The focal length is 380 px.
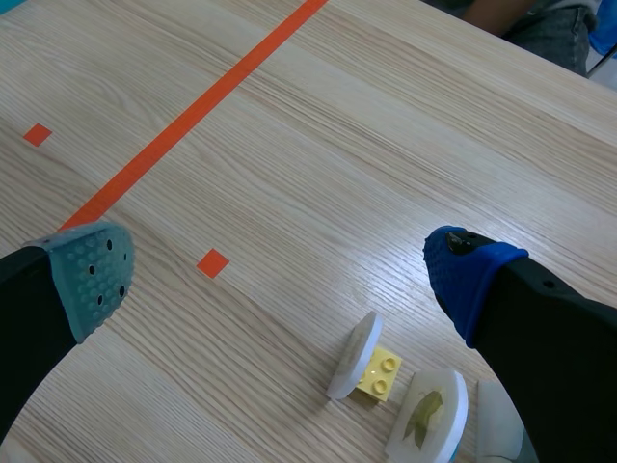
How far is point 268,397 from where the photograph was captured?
0.894 ft

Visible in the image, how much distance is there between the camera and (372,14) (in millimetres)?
433

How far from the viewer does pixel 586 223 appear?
0.337m

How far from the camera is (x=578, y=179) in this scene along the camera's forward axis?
0.355 m

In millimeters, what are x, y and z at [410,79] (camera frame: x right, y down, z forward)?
(101, -158, 396)

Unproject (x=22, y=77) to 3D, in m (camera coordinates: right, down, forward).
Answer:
(-0.296, -0.154, 0.377)

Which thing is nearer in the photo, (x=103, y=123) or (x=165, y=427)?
(x=165, y=427)

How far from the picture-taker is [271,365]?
0.281 m

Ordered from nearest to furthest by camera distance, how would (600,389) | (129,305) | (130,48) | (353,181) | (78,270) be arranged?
(600,389), (78,270), (129,305), (353,181), (130,48)

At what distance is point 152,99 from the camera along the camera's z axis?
372 millimetres

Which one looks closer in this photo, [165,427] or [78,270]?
[78,270]

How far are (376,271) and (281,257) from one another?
0.079m

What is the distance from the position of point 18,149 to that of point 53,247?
0.346 m

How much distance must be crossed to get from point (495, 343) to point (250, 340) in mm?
226

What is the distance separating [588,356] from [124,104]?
41.1 centimetres

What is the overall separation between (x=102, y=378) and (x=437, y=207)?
0.990ft

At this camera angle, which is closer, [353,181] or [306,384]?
[306,384]

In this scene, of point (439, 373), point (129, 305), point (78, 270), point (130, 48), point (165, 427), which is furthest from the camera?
point (130, 48)

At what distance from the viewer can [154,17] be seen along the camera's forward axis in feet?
1.369

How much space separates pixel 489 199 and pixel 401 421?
0.207 m

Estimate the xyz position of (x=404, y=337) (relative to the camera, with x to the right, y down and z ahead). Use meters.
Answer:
(0.070, 0.084, 0.293)

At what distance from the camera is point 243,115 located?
36.9 centimetres

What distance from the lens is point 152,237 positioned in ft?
1.037
